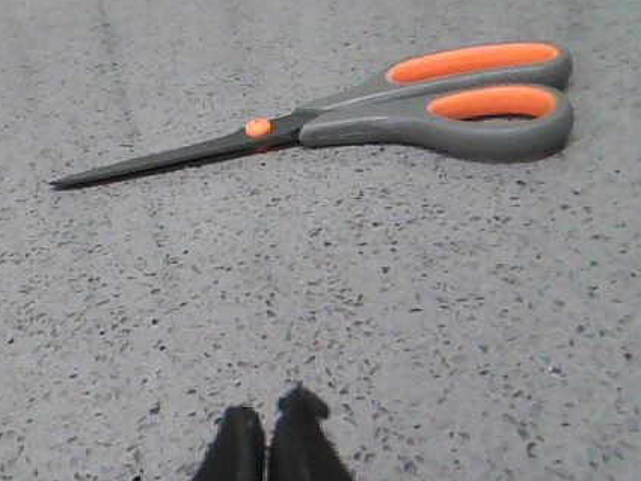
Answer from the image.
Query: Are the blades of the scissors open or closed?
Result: Closed
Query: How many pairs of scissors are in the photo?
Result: One
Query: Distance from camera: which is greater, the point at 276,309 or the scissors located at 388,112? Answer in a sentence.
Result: The scissors located at 388,112 is further.
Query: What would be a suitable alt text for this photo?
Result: Scissors with grey and orange handles lie on a speckled grey surface, with dark gripper tips at the bottom edge.
